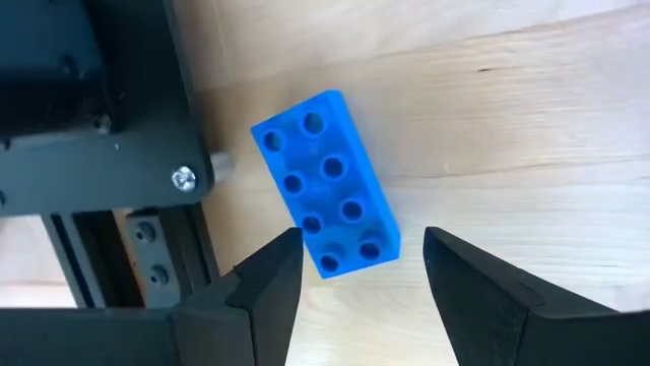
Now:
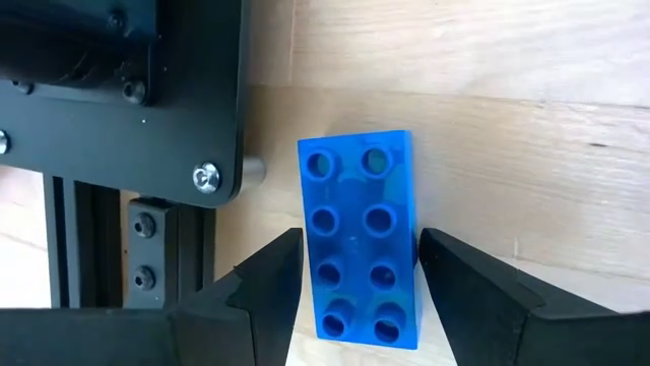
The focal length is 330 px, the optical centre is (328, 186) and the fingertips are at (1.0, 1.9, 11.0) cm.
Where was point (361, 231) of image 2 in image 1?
[322, 181]
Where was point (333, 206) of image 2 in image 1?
[296, 170]
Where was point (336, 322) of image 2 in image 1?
[331, 261]
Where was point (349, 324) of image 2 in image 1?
[342, 259]
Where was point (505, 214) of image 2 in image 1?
[431, 142]
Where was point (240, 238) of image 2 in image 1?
[228, 221]
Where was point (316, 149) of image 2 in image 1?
[267, 130]
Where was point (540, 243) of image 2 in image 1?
[463, 159]
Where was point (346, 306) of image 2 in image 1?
[335, 246]
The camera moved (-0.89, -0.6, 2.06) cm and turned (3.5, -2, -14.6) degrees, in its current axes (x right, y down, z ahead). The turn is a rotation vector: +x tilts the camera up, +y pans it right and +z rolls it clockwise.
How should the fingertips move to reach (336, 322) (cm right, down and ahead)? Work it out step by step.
Match in image 1: (331, 261)
Lens distortion: small
Without the rotation = (331, 261) rotated by (-3.5, 2, 14.6) degrees = (321, 282)
Parallax in y = 282 - 322 = -40 px
Pixels from centre = 282 - 186 = 96 px
Depth = (focal length * move down - pixels from centre * move ahead) / parallax = (330 * (-0.6) - 96 * 2.06) / (-40) = (-198 - 197.76) / (-40) = -395.76 / (-40) = 9.9 cm
Right of the camera = (x - centre x) * depth / focal length = (336 - 328) * 9.9 / 330 = 0.2 cm
Down from the camera = (y - centre y) * depth / focal length = (322 - 186) * 9.9 / 330 = 4.1 cm
Offset = (right, down, depth) - fingertips = (0.2, 4.1, 9.9) - (1.0, 1.9, 11.0) = (-0.8, 2.2, -1.1) cm
Between the fingers? maybe
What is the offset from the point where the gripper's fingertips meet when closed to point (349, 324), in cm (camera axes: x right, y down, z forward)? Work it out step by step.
Match in image 1: (342, 259)
Lens distortion: small
Without the rotation = (342, 259) rotated by (-3.5, 2, 14.6) degrees = (332, 283)
Parallax in y = 283 - 324 = -41 px
Pixels from centre = 283 - 186 = 97 px
Depth = (focal length * move down - pixels from centre * move ahead) / parallax = (330 * (-0.6) - 97 * 2.06) / (-41) = (-198 - 199.82) / (-41) = -397.82 / (-41) = 9.7 cm
Right of the camera = (x - centre x) * depth / focal length = (349 - 328) * 9.7 / 330 = 0.6 cm
Down from the camera = (y - centre y) * depth / focal length = (324 - 186) * 9.7 / 330 = 4.1 cm
Offset = (right, down, depth) - fingertips = (0.6, 4.1, 9.7) - (1.0, 1.9, 11.0) = (-0.4, 2.2, -1.3) cm
Between the fingers? maybe
